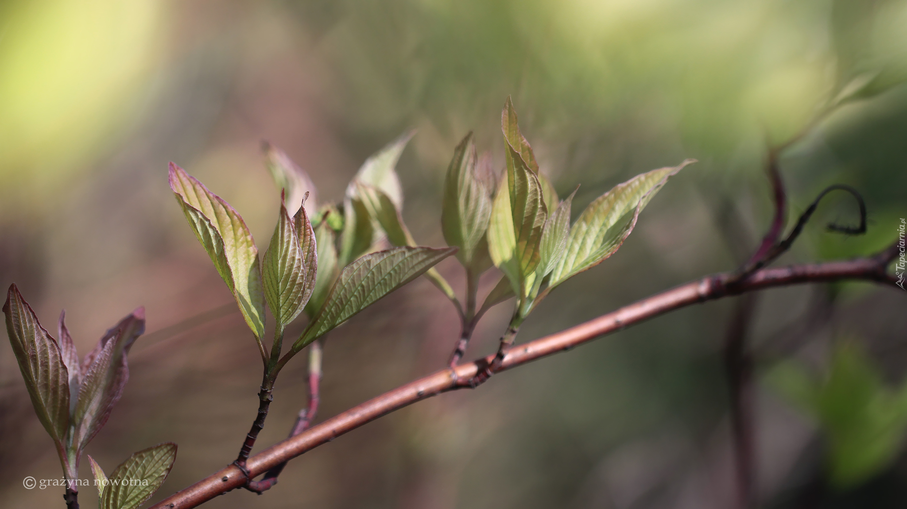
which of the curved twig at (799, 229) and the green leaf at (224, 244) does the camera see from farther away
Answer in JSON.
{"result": "curved twig"}
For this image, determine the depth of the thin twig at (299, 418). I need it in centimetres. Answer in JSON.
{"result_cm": 12.3}
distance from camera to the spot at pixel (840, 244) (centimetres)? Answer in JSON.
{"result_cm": 19.4}
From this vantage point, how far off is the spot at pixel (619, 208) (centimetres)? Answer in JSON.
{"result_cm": 11.8}
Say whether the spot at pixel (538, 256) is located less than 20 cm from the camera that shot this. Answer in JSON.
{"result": true}
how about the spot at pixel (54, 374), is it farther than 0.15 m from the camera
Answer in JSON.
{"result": false}
